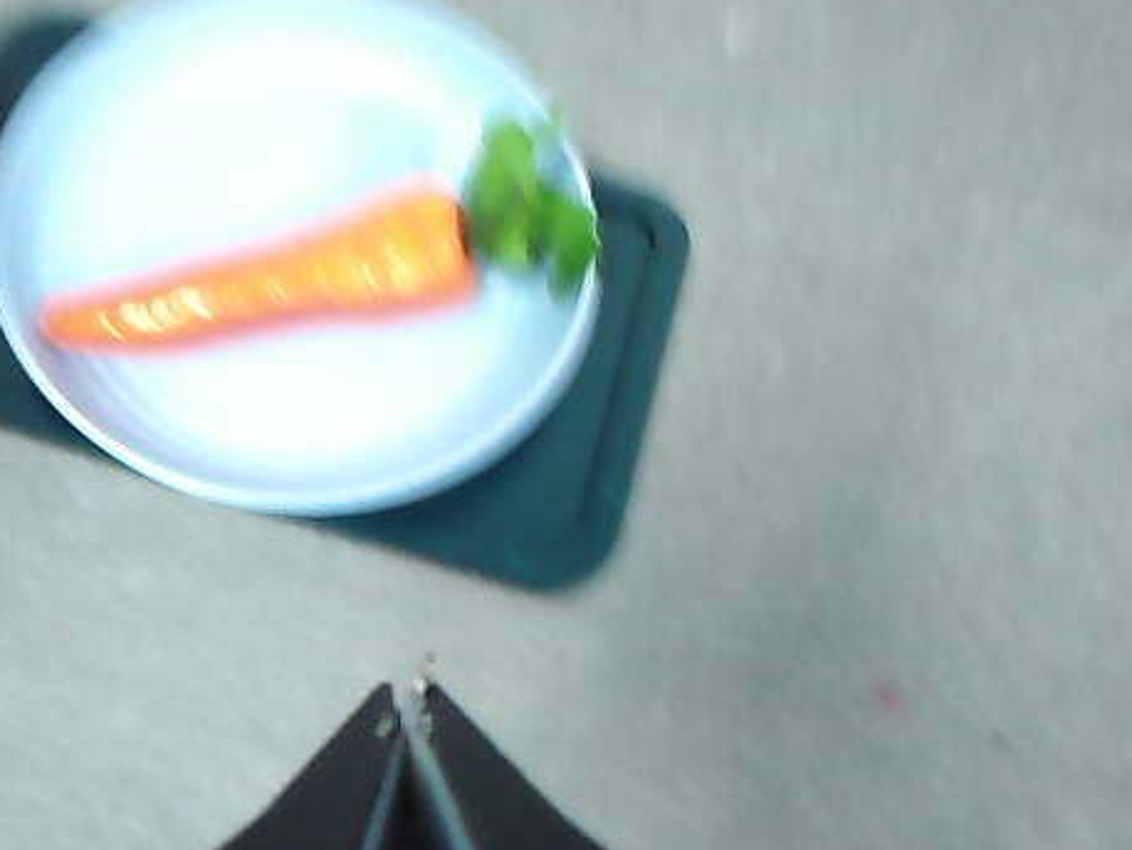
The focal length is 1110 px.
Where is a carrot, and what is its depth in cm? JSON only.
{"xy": [394, 255], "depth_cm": 35.1}
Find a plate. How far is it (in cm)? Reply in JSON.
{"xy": [240, 105], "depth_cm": 40.0}
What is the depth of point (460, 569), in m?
0.357
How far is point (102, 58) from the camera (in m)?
0.382
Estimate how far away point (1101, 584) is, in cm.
37.1
